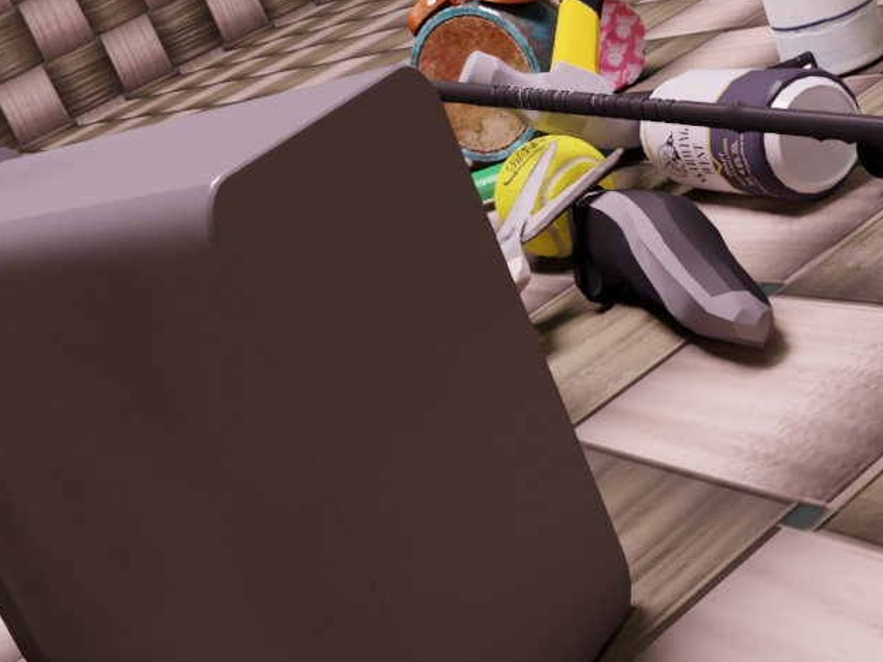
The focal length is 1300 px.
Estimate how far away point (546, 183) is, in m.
0.666
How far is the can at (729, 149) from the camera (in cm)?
67.2
